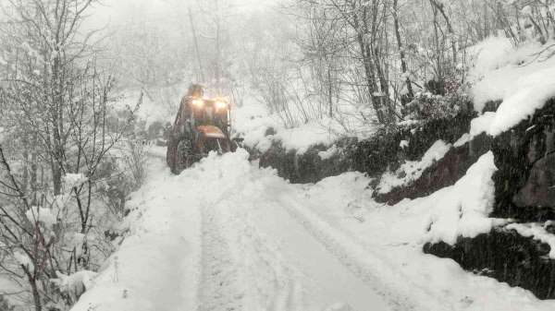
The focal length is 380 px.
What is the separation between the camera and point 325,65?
1387 centimetres

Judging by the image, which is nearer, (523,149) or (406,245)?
(523,149)

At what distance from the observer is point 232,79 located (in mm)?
30750

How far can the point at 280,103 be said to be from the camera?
56.1 feet

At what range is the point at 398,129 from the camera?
8.99 m

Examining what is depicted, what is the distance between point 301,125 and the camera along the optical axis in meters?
15.0

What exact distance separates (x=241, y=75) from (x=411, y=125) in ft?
80.7

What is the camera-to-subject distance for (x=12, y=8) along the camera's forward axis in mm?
12000

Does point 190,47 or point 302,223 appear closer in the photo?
point 302,223

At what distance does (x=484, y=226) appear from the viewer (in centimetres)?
528

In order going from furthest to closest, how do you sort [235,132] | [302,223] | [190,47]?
[190,47] > [235,132] > [302,223]

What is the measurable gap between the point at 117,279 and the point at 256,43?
30.7 m

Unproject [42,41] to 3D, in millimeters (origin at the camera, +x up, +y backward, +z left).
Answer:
(2929, -9898, 6060)

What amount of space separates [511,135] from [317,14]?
10.6 metres

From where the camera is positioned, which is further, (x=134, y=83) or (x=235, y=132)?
(x=134, y=83)

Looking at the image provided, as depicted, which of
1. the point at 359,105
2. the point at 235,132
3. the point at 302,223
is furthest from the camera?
the point at 235,132

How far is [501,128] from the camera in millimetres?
5273

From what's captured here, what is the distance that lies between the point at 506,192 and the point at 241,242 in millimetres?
4430

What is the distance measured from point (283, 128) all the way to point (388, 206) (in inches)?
307

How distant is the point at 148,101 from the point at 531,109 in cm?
3291

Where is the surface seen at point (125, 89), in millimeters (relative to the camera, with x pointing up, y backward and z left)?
(6685, -38594, 15273)

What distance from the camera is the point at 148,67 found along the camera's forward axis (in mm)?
34938

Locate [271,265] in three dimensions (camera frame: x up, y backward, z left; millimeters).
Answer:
(-1760, -6148, 96)
